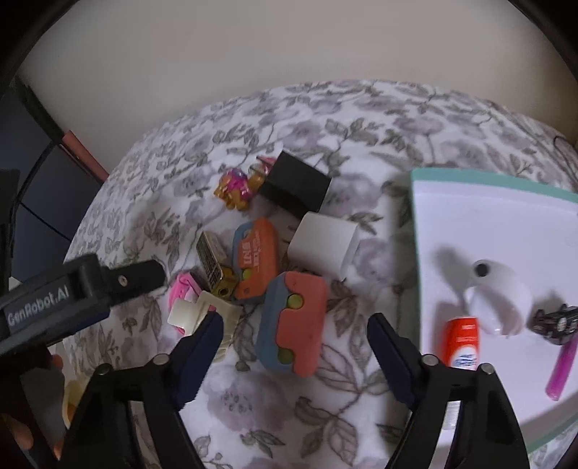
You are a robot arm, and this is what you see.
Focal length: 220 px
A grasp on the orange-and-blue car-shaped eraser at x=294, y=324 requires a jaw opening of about 41 mm.
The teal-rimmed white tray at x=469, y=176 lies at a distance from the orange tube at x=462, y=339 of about 132 mm.
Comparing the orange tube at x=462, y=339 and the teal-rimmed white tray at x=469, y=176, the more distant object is the teal-rimmed white tray.
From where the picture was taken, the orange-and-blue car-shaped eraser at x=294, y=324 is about 135 mm away.
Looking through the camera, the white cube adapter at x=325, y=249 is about 149 mm away.
